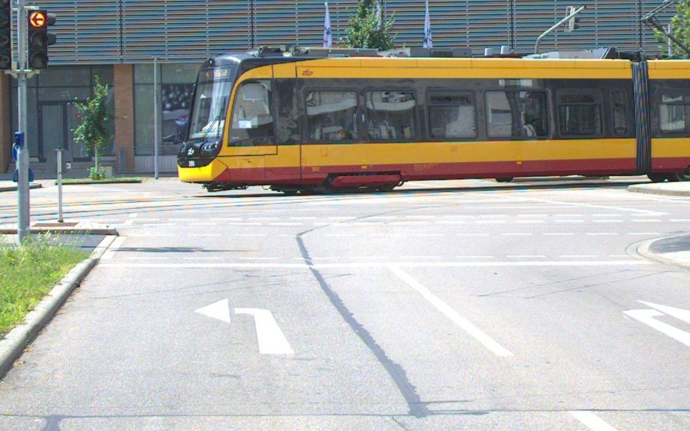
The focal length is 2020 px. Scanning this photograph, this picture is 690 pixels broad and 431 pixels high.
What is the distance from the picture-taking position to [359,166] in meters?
49.0

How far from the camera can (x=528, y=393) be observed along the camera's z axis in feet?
40.8

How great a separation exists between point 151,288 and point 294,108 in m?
28.6

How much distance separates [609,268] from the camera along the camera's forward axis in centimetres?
2366

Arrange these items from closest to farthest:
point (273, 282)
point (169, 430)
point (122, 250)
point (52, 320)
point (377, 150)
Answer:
point (169, 430)
point (52, 320)
point (273, 282)
point (122, 250)
point (377, 150)

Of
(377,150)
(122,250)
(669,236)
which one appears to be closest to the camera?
(122,250)

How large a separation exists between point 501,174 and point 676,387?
3882 centimetres

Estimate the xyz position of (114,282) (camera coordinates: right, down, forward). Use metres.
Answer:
(-2.41, 0.69, 21.14)

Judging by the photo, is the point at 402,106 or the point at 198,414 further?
the point at 402,106

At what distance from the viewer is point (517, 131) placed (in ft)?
169

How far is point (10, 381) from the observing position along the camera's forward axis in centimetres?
1269

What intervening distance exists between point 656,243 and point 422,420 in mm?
18043

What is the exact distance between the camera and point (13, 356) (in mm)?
13514

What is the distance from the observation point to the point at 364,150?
161ft

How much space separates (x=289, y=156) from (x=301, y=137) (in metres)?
0.61

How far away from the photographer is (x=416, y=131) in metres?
49.6

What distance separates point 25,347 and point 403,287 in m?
7.30

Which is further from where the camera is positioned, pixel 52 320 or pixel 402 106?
pixel 402 106

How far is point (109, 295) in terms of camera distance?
19479 mm

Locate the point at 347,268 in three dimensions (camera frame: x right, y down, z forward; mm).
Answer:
(25, 616, 23731)

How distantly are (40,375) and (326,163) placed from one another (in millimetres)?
35491

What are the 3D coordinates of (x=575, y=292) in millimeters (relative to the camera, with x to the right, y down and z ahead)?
(2290, 759, 20018)

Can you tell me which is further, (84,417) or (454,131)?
(454,131)
